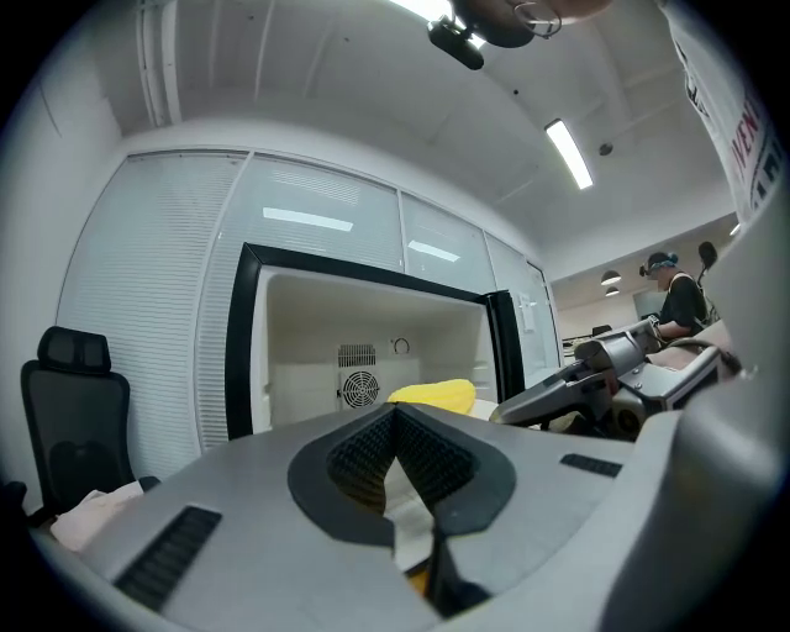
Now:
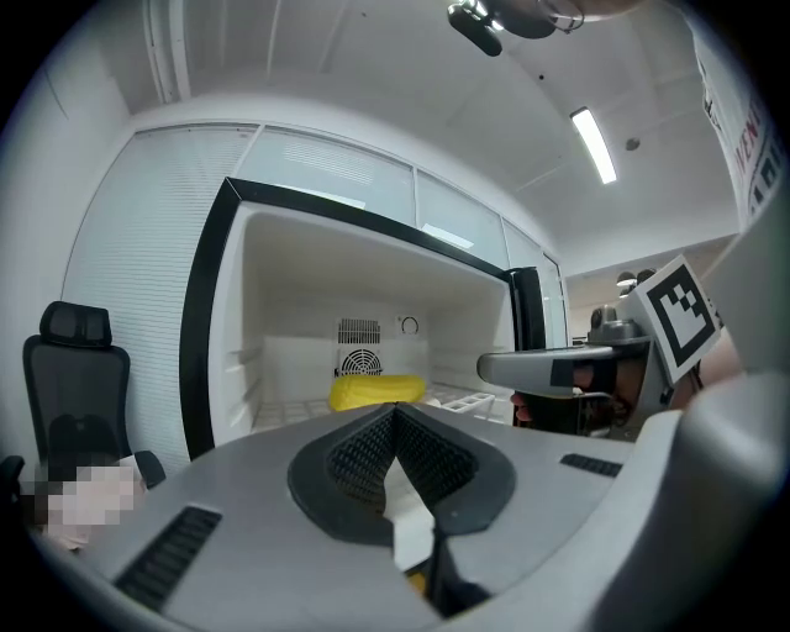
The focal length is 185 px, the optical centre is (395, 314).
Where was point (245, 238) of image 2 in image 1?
[266, 296]
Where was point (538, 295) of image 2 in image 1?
[512, 312]
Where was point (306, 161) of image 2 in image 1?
[295, 188]
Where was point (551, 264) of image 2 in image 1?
[535, 271]
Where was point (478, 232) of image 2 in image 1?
[462, 248]
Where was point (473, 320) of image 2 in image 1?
[457, 338]
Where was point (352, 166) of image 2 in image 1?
[339, 191]
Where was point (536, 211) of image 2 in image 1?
[517, 221]
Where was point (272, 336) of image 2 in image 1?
[281, 364]
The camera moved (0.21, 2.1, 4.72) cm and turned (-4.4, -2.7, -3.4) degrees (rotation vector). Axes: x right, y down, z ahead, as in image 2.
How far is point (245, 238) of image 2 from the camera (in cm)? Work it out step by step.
In image 1: (266, 296)
Lens distortion: too large to triangulate
Estimated depth ≈ 11.1 cm
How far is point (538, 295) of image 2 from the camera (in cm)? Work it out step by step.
In image 1: (512, 312)
Lens distortion: too large to triangulate
Estimated depth ≈ 27.0 cm
